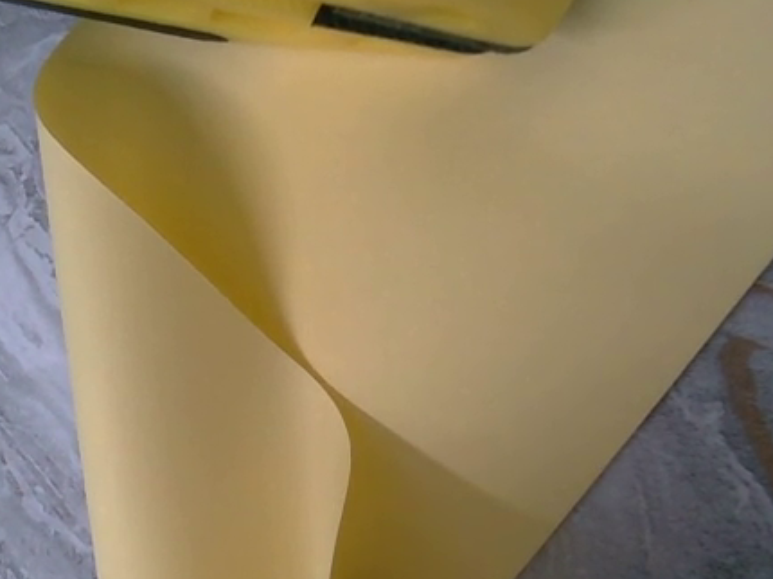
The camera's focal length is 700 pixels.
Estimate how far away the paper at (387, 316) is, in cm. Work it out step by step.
Physical size ≈ 9.5 cm
Opposite edges: (71, 360), (764, 265)
Size in the image = sqrt((764 - 71)^2 + (360 - 265)^2) = 699 px
Depth = focal length * physical size / size in the image = 700 * 9.5 / 699 = 9.5 cm
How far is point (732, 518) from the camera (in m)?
0.074
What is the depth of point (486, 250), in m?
0.083
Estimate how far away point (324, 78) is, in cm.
9.1
